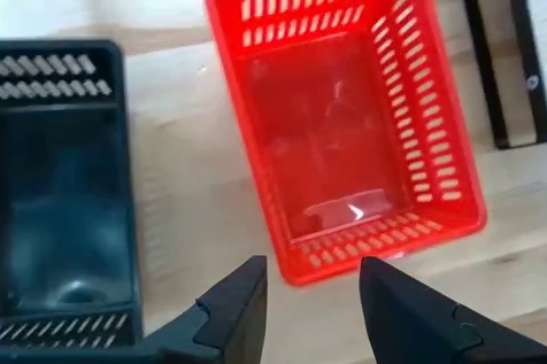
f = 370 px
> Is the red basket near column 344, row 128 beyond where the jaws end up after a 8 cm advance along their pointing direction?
Yes
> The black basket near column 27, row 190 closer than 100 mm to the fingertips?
No
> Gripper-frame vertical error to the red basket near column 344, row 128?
Move the gripper 2.3 cm up.
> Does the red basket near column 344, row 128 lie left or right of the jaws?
Right, I think.
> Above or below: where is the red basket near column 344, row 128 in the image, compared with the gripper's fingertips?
The red basket near column 344, row 128 appears above the gripper's fingertips in the image.
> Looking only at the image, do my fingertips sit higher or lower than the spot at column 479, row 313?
In the image, the fingertips appear higher than the spot at column 479, row 313.
